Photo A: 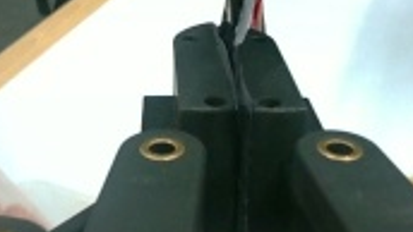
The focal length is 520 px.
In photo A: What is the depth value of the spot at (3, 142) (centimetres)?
43

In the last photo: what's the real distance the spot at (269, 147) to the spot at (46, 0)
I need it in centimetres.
160

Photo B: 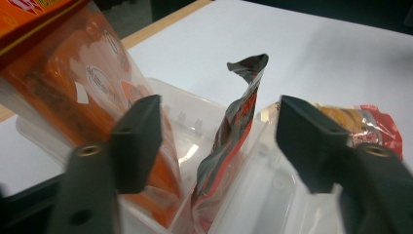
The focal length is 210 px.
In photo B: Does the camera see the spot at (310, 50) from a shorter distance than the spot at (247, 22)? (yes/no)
Yes.

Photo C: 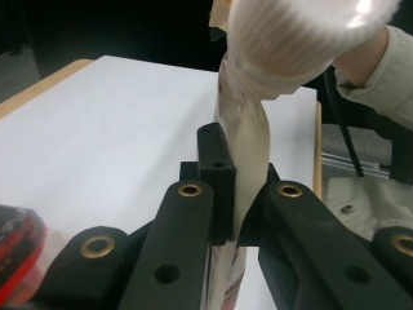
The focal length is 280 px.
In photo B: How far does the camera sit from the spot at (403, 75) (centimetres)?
37

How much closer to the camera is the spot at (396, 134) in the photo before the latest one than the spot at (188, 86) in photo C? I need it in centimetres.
33

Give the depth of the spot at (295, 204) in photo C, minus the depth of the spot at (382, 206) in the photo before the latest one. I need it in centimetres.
2

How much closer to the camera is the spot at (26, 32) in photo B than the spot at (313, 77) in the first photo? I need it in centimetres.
39

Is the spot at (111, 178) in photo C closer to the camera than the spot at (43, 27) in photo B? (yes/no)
No.

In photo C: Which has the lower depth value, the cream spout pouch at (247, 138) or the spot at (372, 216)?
cream spout pouch at (247, 138)

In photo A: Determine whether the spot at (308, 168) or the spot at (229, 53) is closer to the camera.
spot at (308, 168)

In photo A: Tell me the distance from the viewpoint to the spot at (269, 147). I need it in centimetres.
9

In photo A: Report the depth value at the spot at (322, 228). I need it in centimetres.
7

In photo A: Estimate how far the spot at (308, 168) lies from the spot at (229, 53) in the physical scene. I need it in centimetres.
4

